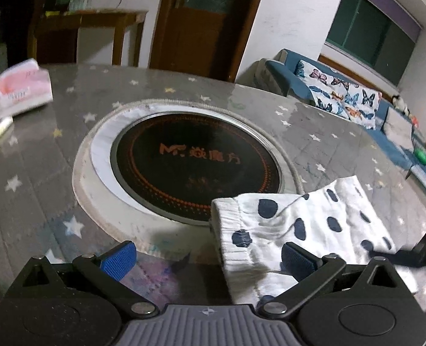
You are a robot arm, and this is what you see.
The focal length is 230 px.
How far does the wooden side table at column 101, row 20 lie from the point of view of this shot (feet)? 3.4
what is distance between the spot at column 37, row 144 and the black circular cooktop at column 196, row 166
Give it in feet. 0.7
The brown wooden door at column 201, row 20 vs the round grey worktop at column 24, row 194, which is nearer the lens? round grey worktop
Quick one: the blue sofa at column 289, row 78 or the black circular cooktop at column 196, row 166, which is farther out from the camera? blue sofa
Checking: how far is the wooden side table at column 101, row 20 from the spot at column 112, row 22 (feet)? 0.3
From where the camera stands, is the spot at column 34, row 107 or the spot at column 190, row 36 closer? spot at column 34, row 107
